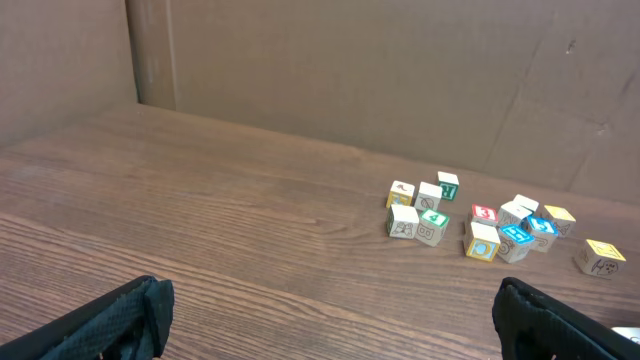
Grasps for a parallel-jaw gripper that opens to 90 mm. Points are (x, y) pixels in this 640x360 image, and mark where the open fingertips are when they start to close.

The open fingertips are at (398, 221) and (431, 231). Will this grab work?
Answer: No

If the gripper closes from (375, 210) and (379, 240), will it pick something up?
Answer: No

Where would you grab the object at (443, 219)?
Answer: [[382, 215], [448, 237]]

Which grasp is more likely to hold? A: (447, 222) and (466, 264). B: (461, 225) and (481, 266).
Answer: B

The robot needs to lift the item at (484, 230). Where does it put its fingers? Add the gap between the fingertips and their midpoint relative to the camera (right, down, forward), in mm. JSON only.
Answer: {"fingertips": [[455, 228], [504, 265]], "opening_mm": 71, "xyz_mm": [190, 79, 391]}

